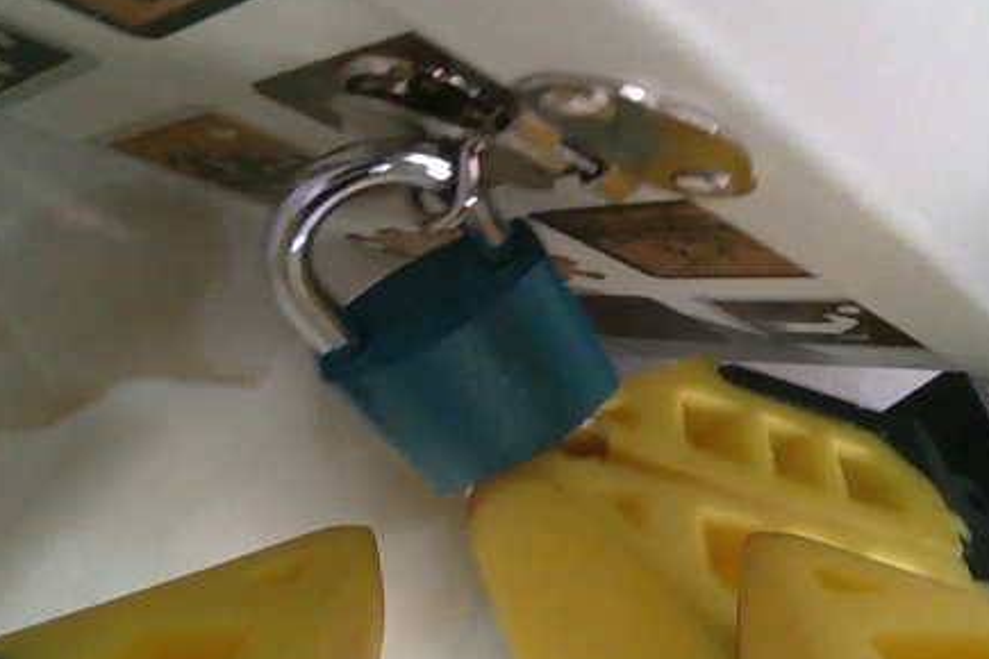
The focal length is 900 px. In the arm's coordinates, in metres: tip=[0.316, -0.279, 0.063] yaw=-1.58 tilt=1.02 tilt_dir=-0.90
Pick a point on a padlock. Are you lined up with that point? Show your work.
Padlock: at (469, 355)
Where the gripper would land if it went straight down: (288, 521)
Offset right in the image ~ -0.013 m (measured in the arm's xy plane; from this camera angle, the point appears right of the landing spot)
Offset up in the image ~ 0.023 m
Image right, in the arm's axes = (cos(yaw), sin(yaw)) = (cos(-1.58), sin(-1.58)) = (-0.009, -1.000)
Image up, in the arm's axes = (-sin(yaw), cos(yaw)) = (1.000, -0.009)
Move = offset right * image right + offset up * image up = -0.013 * (-0.009, -1.000) + 0.023 * (1.000, -0.009) = (0.023, 0.013) m
Goal = tip + move = (0.316, -0.279) + (0.023, 0.013) = (0.339, -0.266) m
Length of the move = sqrt(0.023**2 + 0.013**2) = 0.026 m
Lined up (within 0.02 m)? 0.026 >= 0.02, so no
